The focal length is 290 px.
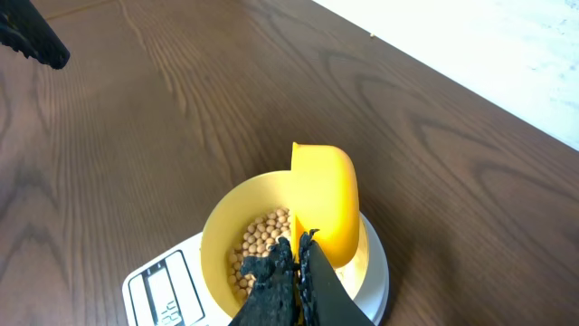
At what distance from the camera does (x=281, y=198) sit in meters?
0.256

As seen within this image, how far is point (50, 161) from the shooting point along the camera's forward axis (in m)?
0.388

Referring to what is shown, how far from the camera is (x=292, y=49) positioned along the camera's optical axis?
19.91 inches

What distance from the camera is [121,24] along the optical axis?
2.021 ft

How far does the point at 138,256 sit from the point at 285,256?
0.264 metres

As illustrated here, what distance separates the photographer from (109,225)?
32.0 cm

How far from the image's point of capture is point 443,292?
0.827ft

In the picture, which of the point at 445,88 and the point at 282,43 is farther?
the point at 282,43

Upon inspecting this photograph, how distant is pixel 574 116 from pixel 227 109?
1.357 feet

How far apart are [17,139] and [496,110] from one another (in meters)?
0.665

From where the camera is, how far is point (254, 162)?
0.357 metres

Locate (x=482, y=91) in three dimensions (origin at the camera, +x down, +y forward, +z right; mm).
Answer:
(-94, 393, 265)

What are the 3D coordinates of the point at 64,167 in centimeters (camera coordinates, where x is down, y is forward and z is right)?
(0.7, 38.0, -29.0)

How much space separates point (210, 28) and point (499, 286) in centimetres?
59.4

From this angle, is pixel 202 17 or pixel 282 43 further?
pixel 202 17

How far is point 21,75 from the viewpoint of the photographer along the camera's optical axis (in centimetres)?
52.6

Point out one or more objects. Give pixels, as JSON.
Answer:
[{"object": "yellow scoop", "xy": [330, 204]}]

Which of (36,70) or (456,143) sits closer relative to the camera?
(456,143)
